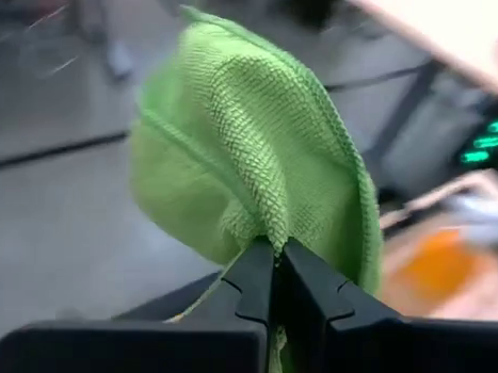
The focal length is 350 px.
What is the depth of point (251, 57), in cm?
10.9
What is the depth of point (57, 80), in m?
2.120
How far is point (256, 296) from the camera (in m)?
0.067
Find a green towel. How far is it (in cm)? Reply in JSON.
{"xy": [249, 171], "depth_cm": 10.4}
